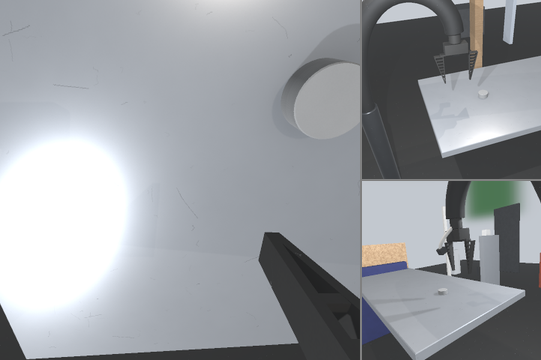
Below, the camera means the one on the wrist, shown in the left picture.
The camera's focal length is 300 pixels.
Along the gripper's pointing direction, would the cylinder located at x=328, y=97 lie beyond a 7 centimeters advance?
yes
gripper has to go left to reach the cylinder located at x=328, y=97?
no
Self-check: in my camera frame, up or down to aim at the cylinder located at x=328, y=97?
up
